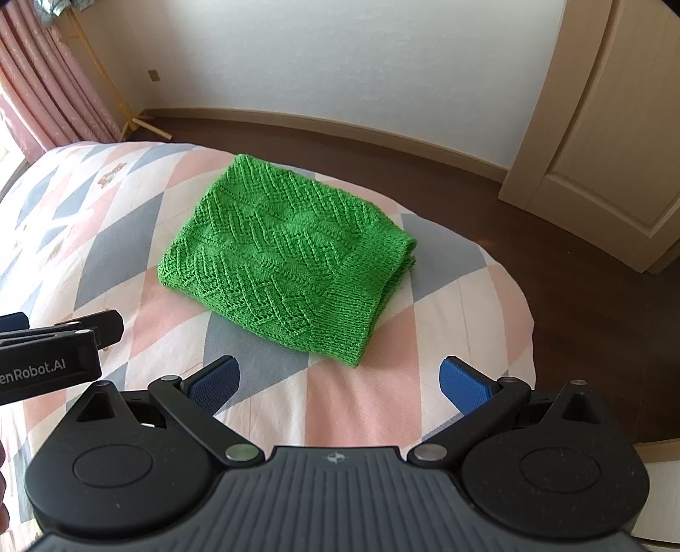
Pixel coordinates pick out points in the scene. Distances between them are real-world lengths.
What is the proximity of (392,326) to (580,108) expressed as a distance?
93.0 centimetres

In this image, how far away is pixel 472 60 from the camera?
2.555 ft

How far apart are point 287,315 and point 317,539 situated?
0.283 m

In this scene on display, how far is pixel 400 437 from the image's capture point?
0.286 metres

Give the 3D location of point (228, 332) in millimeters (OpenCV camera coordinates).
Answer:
(-128, 50, 350)

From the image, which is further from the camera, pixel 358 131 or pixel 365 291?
pixel 358 131

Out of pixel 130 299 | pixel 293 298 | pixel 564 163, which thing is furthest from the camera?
pixel 564 163

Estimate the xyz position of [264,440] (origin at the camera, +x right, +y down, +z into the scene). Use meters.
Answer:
(-0.078, 0.159, 0.299)

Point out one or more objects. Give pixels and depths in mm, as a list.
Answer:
- wooden stand (126,110): 1313 mm

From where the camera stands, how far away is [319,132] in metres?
1.350

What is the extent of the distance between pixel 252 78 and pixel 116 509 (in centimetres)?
157.4

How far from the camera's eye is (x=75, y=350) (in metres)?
0.097

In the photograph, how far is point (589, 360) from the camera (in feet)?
2.741

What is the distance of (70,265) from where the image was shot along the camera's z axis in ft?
1.271

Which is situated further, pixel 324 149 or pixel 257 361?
pixel 324 149

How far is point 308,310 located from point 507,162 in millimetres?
1172

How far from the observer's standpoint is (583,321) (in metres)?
0.894

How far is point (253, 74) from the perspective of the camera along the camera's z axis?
1166 millimetres
